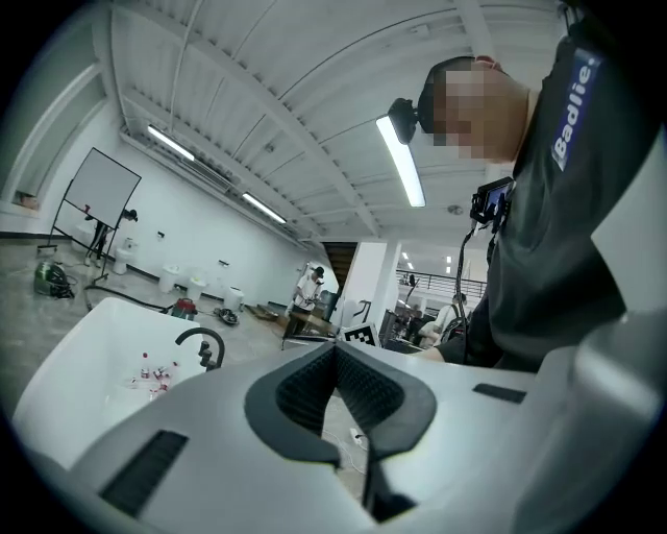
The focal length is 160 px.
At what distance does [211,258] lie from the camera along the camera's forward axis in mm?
3727

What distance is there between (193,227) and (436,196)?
5.39m

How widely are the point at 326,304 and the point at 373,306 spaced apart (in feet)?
6.87

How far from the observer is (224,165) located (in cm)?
237.4

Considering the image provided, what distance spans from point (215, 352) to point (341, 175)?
10.216 ft

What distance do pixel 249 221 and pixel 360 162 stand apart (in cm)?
388.1

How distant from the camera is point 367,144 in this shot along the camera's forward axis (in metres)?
1.64

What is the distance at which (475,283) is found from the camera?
5.82 metres

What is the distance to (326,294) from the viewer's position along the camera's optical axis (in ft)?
15.87

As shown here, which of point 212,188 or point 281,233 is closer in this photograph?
point 212,188

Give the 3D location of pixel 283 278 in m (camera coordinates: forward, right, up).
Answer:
(5.595, -1.862, -0.462)

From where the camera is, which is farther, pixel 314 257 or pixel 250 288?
pixel 314 257

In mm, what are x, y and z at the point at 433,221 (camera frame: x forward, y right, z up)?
(2587, 1829, 836)

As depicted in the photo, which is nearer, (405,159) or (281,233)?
(405,159)

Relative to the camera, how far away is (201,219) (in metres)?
3.38

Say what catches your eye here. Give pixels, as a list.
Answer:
- tub (83, 365)

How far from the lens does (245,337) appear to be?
2.51 metres

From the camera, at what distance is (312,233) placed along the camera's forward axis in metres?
4.79
